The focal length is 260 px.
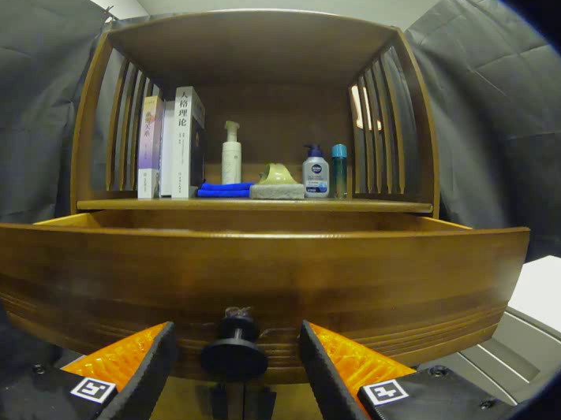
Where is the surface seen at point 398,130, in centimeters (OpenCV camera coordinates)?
(22.9, -17.5, 43.7)

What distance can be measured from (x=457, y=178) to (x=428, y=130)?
77.2cm

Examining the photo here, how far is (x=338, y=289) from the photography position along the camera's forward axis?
145 mm

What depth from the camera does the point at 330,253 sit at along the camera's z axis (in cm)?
14.2

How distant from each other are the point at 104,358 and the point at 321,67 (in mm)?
709

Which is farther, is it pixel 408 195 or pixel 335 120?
pixel 335 120

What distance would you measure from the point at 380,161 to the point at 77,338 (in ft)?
1.981

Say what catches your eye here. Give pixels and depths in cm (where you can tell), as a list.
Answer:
- folded blue cloth [223, 187]: 50.8 cm
- wooden drawer [254, 278]: 14.0 cm
- white pump bottle [232, 155]: 56.4 cm
- dark round knob [234, 353]
- green sponge-like block [276, 183]: 35.6 cm
- countertop stand books [180, 144]: 47.3 cm

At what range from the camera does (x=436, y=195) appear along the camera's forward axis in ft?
1.111

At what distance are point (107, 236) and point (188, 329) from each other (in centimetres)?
8.5

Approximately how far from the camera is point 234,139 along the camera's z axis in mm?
580

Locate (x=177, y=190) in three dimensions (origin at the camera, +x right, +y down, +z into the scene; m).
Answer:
(-0.201, -0.047, 0.478)

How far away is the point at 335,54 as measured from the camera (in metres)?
0.481

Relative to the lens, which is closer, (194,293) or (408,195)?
(194,293)

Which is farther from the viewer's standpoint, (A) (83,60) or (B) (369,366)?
(A) (83,60)

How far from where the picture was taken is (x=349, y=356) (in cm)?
10.0

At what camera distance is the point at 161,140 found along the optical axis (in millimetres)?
483

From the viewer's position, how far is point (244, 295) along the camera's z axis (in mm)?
140
